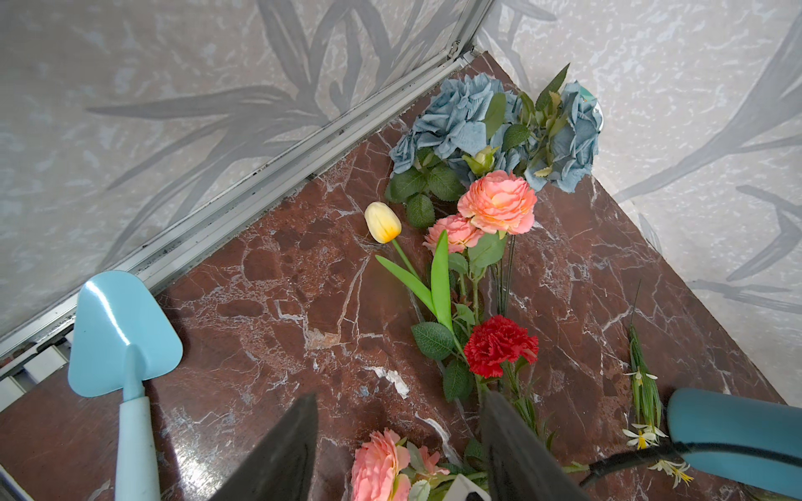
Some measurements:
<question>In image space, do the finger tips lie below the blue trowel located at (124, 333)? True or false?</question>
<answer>True.</answer>
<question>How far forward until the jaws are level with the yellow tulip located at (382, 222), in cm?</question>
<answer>The yellow tulip located at (382, 222) is 23.0 centimeters ahead.</answer>
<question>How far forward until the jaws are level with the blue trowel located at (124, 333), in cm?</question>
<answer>The blue trowel located at (124, 333) is 11.3 centimeters ahead.</answer>
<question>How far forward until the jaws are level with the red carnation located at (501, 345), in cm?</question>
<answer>The red carnation located at (501, 345) is 13.8 centimeters ahead.</answer>
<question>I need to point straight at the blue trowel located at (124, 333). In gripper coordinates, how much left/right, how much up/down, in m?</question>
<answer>To center the blue trowel located at (124, 333) on the tool axis, the gripper moves 0.224 meters to the left and 0.073 meters down.</answer>
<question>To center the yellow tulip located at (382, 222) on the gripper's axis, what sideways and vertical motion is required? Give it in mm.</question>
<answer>Aligning the claw with the yellow tulip located at (382, 222) in the gripper frame takes 18 millimeters to the left and 29 millimeters down.</answer>
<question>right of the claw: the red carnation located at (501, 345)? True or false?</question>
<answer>True.</answer>
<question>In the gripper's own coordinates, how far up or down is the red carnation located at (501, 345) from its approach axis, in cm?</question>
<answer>The TCP, moving up or down in the end effector's frame to center on the red carnation located at (501, 345), needs to go 10.9 centimeters down.</answer>
